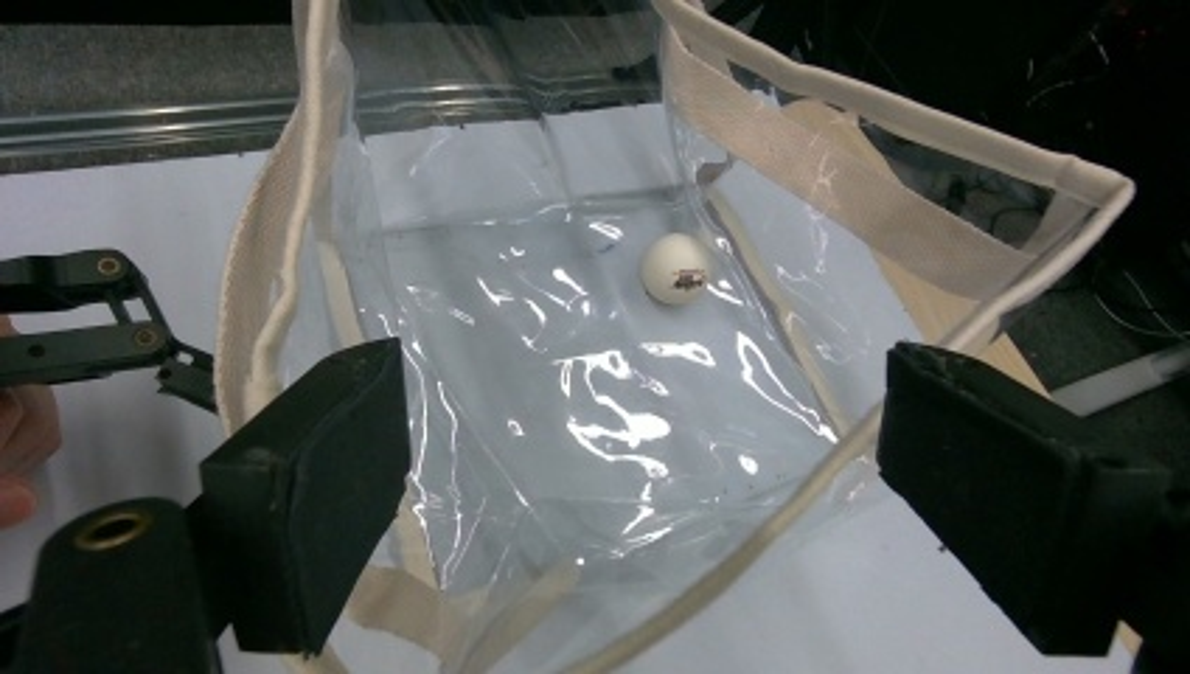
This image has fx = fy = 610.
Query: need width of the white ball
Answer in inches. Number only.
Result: 1.5
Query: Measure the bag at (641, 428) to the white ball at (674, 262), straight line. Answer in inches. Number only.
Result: 3.6
